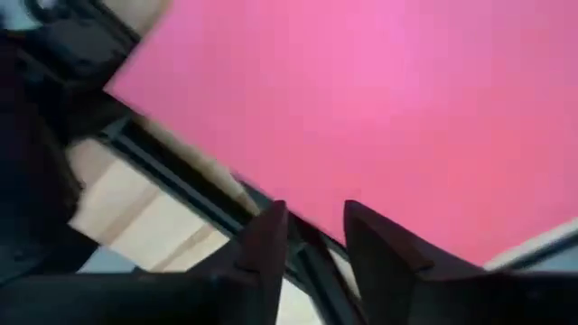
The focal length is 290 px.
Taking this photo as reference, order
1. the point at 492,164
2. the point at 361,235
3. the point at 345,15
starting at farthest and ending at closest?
the point at 492,164 → the point at 345,15 → the point at 361,235

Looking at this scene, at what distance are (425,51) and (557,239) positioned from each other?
23.5 cm

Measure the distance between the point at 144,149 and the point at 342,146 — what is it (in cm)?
15.4

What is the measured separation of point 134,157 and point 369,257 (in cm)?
21.3

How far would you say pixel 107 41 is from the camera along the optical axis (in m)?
0.152

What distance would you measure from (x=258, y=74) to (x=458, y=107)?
0.479 feet

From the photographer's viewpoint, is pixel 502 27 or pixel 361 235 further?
pixel 502 27

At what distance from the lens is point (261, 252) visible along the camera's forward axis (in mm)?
65

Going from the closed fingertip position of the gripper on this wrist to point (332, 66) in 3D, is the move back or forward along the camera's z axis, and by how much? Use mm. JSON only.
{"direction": "forward", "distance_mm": 89}

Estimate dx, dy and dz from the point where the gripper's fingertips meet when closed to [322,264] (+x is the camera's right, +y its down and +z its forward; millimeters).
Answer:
(10, 46, 80)

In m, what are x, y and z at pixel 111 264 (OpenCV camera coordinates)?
(-0.192, 0.105, 0.309)

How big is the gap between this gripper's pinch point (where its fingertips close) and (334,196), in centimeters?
14.1

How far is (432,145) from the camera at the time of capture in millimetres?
228

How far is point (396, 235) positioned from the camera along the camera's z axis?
0.075m

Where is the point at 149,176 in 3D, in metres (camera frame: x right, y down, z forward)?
(-0.116, 0.009, 0.238)

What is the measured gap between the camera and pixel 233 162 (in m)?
0.230

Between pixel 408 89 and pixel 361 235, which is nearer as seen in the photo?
pixel 361 235

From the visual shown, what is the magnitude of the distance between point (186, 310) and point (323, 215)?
0.227 meters

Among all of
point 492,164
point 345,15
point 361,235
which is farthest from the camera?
point 492,164

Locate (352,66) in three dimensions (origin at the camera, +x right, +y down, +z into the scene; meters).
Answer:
(0.042, -0.068, 0.199)

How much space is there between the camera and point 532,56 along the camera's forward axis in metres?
0.193

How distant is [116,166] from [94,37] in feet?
0.405

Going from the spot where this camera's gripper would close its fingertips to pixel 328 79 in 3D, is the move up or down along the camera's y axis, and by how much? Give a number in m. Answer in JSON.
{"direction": "up", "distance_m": 0.079}

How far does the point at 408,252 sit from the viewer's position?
0.217 ft

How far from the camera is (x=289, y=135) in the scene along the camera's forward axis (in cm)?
22.2

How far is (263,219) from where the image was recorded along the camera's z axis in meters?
0.084
